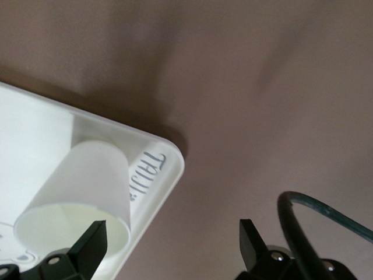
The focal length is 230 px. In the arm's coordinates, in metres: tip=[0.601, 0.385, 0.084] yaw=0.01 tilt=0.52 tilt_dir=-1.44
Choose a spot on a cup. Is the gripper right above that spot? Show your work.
Cup: pixel (79, 195)
Going straight down, the gripper lands at: (170, 154)
Offset right in the picture ≈ -0.059 m
Offset up in the picture ≈ 0.033 m (measured parallel to the ground, though from here the point appears below the landing spot)
Picture right, in the arm's axes = (cos(yaw), sin(yaw)) = (cos(0.01), sin(0.01)) = (1.000, 0.010)
Picture up, in the arm's axes = (-sin(yaw), cos(yaw)) = (-0.010, 1.000)
Move = offset right * picture right + offset up * picture up = -0.059 * (1.000, 0.010) + 0.033 * (-0.010, 1.000) = (-0.059, 0.032) m
Target = tip + move = (0.601, 0.385) + (-0.059, 0.032) = (0.542, 0.417) m
Distance to move = sqrt((-0.059)^2 + 0.032^2) = 0.067 m
Lined up (within 0.02 m)? 0.067 >= 0.02, so no
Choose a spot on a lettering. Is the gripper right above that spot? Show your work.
Lettering: pixel (146, 174)
Going straight down, the gripper lands at: (170, 154)
Offset right in the picture ≈ -0.027 m
Offset up in the picture ≈ -0.028 m
Picture right, in the arm's axes = (cos(yaw), sin(yaw)) = (cos(0.01), sin(0.01)) = (1.000, 0.010)
Picture up, in the arm's axes = (-sin(yaw), cos(yaw)) = (-0.010, 1.000)
Move = offset right * picture right + offset up * picture up = -0.027 * (1.000, 0.010) + (-0.028) * (-0.010, 1.000) = (-0.027, -0.028) m
Target = tip + move = (0.601, 0.385) + (-0.027, -0.028) = (0.574, 0.357) m
Distance to move = sqrt((-0.027)^2 + (-0.028)^2) = 0.039 m
Lined up (within 0.02 m)? 0.039 >= 0.02, so no
